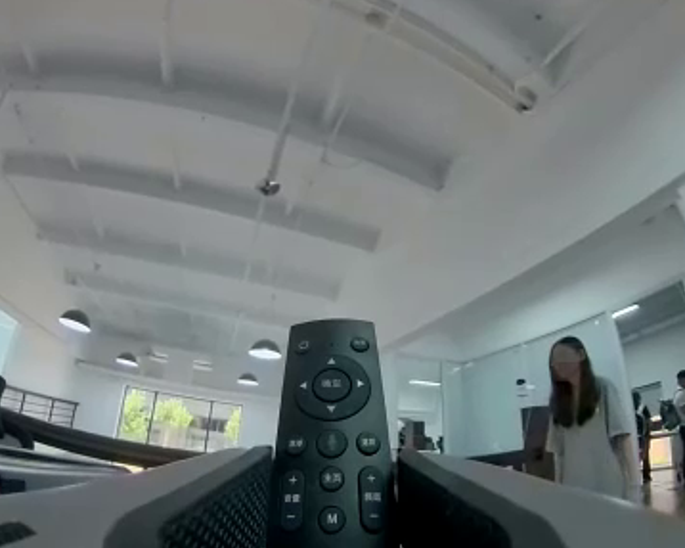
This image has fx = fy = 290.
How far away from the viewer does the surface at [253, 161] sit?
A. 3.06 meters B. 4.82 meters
A
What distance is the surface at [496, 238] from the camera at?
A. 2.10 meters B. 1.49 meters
A
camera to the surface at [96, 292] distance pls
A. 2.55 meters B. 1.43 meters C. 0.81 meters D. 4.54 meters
D
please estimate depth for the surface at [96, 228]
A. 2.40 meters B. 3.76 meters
B
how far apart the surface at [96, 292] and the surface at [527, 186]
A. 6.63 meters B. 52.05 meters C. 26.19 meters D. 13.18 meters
A
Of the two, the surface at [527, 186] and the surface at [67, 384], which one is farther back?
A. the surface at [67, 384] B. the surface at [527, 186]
A
